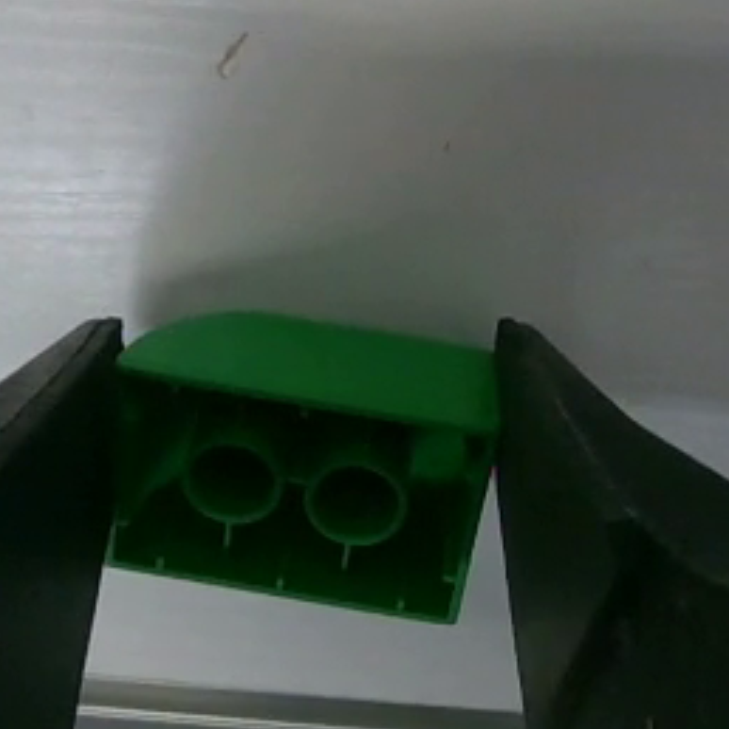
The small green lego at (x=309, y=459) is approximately 4.6 centimeters in width.
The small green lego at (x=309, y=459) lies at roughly 14.0 centimeters from the camera.
